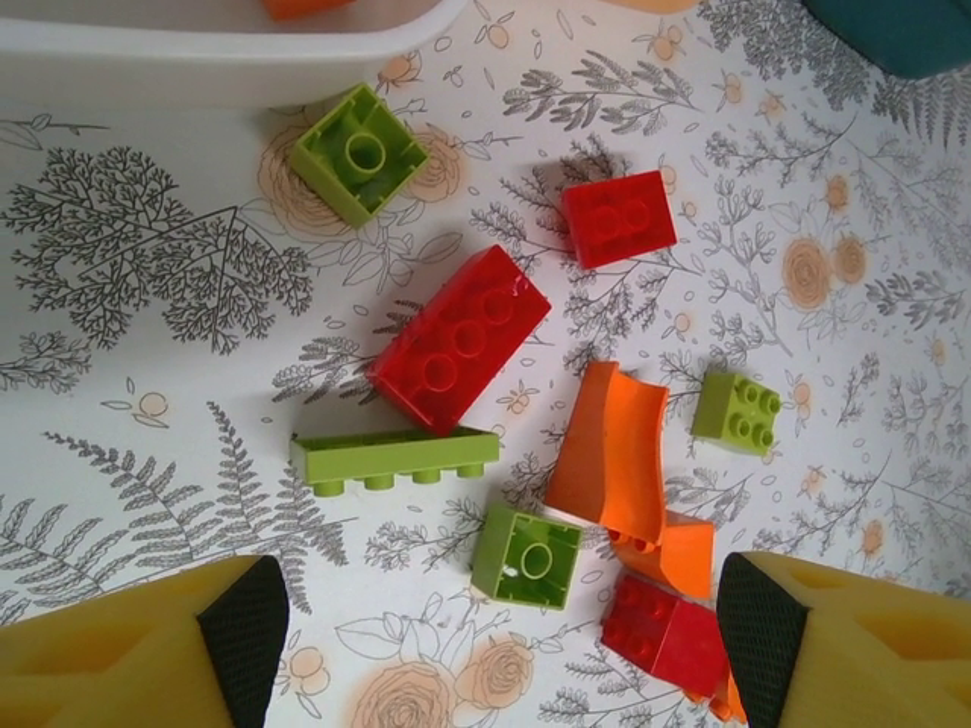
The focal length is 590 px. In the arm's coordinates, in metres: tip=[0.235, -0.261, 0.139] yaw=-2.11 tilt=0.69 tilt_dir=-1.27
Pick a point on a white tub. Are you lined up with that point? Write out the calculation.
White tub: pixel (197, 61)
Where the gripper would land, going straight down: (348, 492)
Error right in the image ≈ -0.043 m
Error up in the image ≈ 0.106 m
Image right, in the arm's axes = (cos(yaw), sin(yaw)) = (cos(-2.11), sin(-2.11)) = (-0.513, -0.858)
Image up, in the arm's axes = (-sin(yaw), cos(yaw)) = (0.858, -0.513)
Move = error right · image right + error up · image up = -0.043 · (-0.513, -0.858) + 0.106 · (0.858, -0.513) = (0.113, -0.017) m
Goal = tip + move = (0.235, -0.261) + (0.113, -0.017) = (0.348, -0.278) m
Distance to move = √(0.113² + (-0.017)²) = 0.114 m
Lined up (within 0.02 m)? 0.114 ≥ 0.02, so no
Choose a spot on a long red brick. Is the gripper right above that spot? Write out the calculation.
Long red brick: pixel (460, 337)
Where the gripper would land, going straight down: (348, 492)
Error right in the image ≈ 0.041 m
Error up in the image ≈ 0.049 m
Image right, in the arm's axes = (cos(yaw), sin(yaw)) = (cos(-2.11), sin(-2.11)) = (-0.513, -0.858)
Image up, in the arm's axes = (-sin(yaw), cos(yaw)) = (0.858, -0.513)
Move = error right · image right + error up · image up = 0.041 · (-0.513, -0.858) + 0.049 · (0.858, -0.513) = (0.021, -0.060) m
Goal = tip + move = (0.235, -0.261) + (0.021, -0.060) = (0.256, -0.321) m
Distance to move = √(0.021² + (-0.060)²) = 0.064 m
Lined up (within 0.02 m)? 0.064 ≥ 0.02, so no
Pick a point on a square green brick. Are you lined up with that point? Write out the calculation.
Square green brick: pixel (360, 152)
Where the gripper would land, going straight down: (348, 492)
Error right in the image ≈ 0.006 m
Error up in the image ≈ 0.109 m
Image right, in the arm's axes = (cos(yaw), sin(yaw)) = (cos(-2.11), sin(-2.11)) = (-0.513, -0.858)
Image up, in the arm's axes = (-sin(yaw), cos(yaw)) = (0.858, -0.513)
Move = error right · image right + error up · image up = 0.006 · (-0.513, -0.858) + 0.109 · (0.858, -0.513) = (0.090, -0.061) m
Goal = tip + move = (0.235, -0.261) + (0.090, -0.061) = (0.325, -0.322) m
Distance to move = √(0.090² + (-0.061)²) = 0.109 m
Lined up (within 0.02 m)? 0.109 ≥ 0.02, so no
